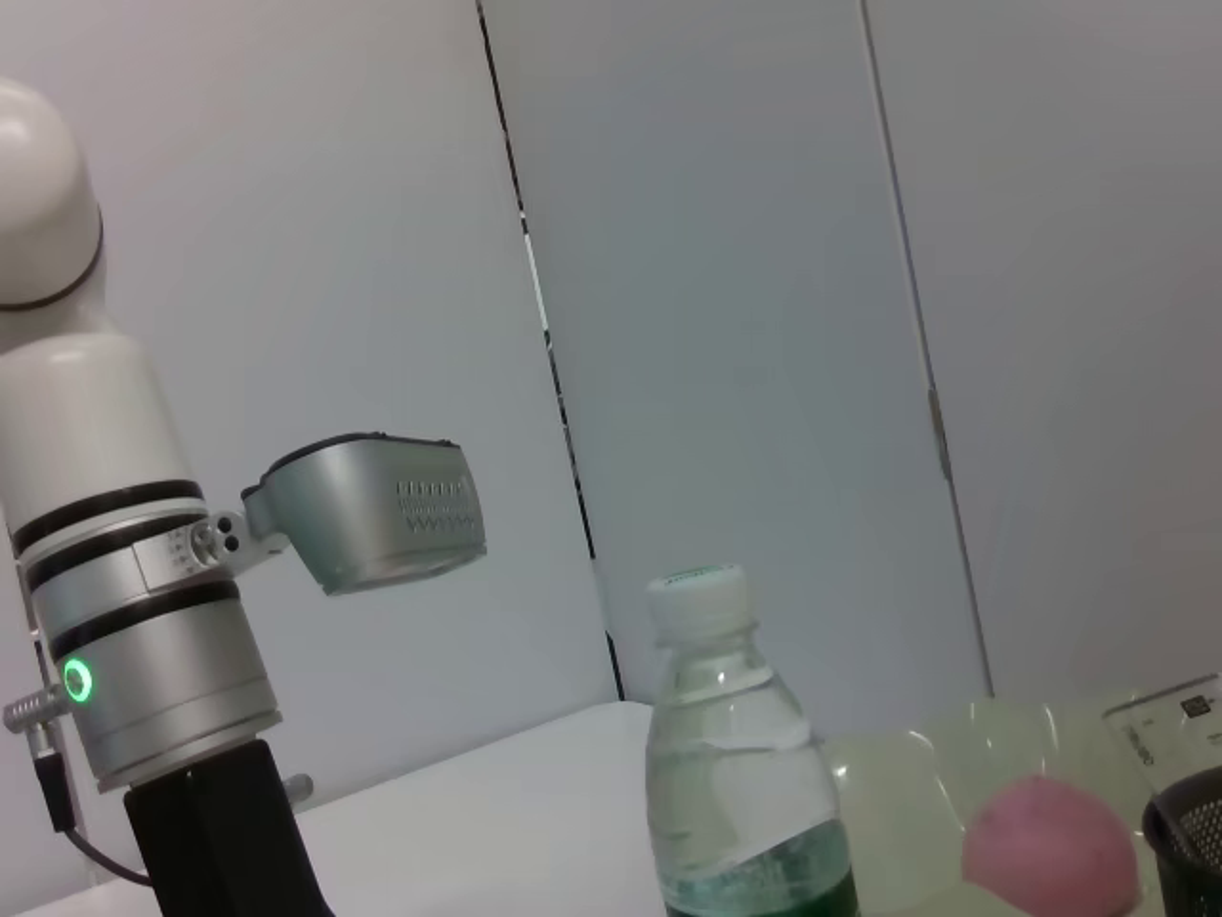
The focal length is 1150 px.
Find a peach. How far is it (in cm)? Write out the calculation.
Position in the image: (1049, 849)
Edges: (965, 846), (1133, 846)
Apparent size = 1133 − 965 = 168 px
Real size ≈ 6.3 cm
Depth = focal length × real size ÷ apparent size = 1150 × 6.3 ÷ 168 = 43.1 cm
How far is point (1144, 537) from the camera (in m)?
0.51
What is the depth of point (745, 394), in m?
0.73
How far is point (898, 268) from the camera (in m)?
0.60
